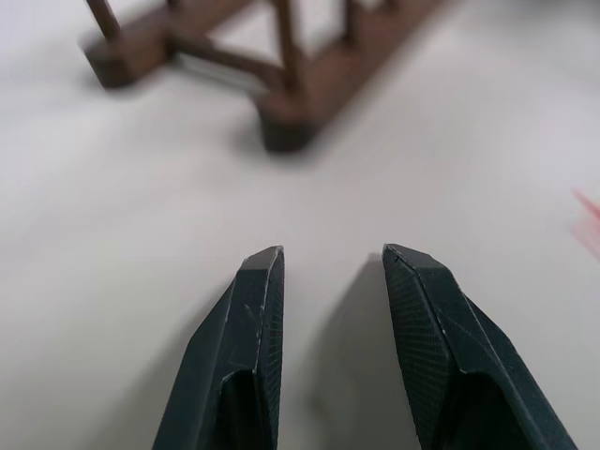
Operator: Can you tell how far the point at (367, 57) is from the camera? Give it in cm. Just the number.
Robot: 15.1
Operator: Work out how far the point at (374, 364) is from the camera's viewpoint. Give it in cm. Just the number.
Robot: 8.8
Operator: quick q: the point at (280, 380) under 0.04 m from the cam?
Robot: No
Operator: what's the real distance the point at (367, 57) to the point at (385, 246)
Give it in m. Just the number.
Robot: 0.091
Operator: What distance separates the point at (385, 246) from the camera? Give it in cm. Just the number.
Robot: 9.9
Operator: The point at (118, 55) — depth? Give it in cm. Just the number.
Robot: 15.6
